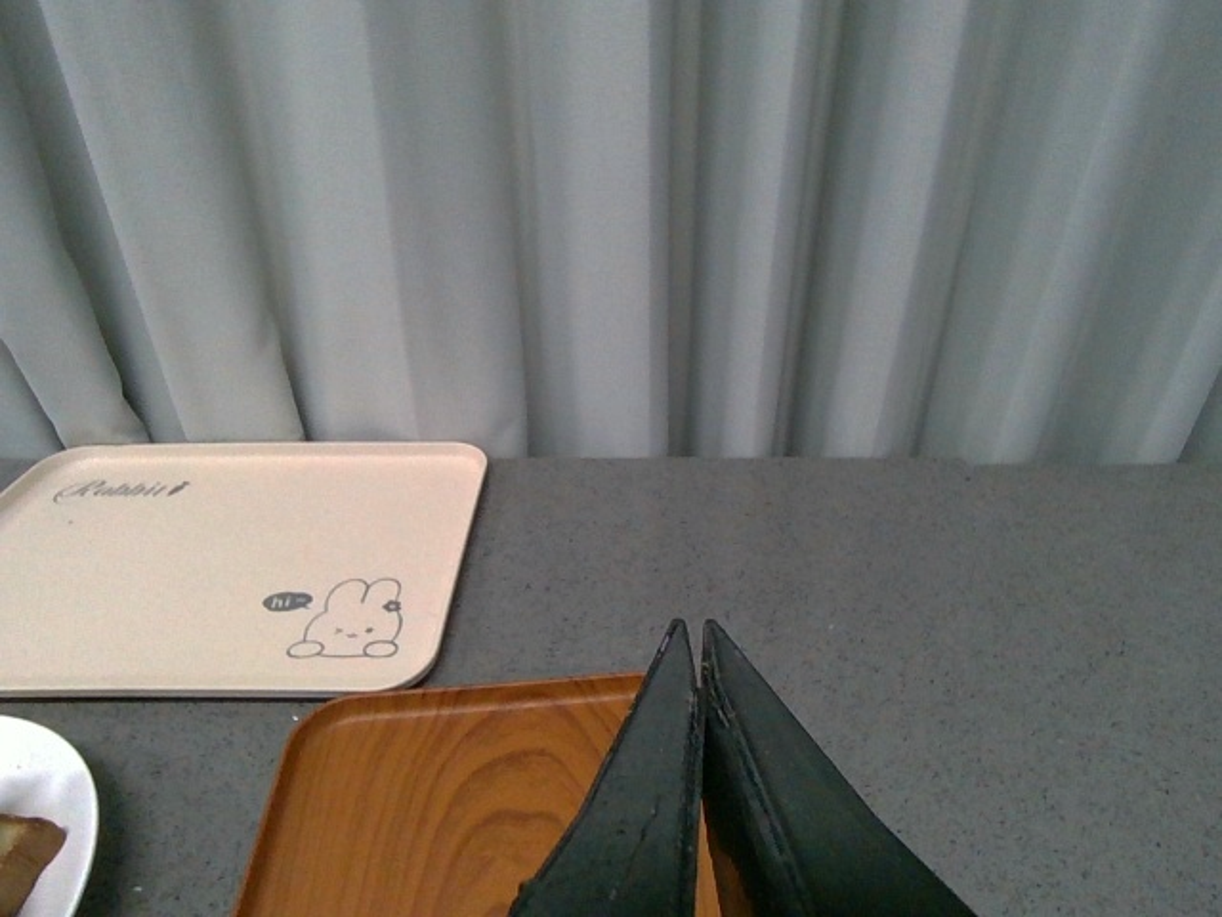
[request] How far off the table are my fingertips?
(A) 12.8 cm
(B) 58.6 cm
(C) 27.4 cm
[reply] (C) 27.4 cm
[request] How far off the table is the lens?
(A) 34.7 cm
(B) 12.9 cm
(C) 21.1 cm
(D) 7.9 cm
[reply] (A) 34.7 cm
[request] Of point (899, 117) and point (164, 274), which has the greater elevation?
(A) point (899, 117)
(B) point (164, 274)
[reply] (A) point (899, 117)
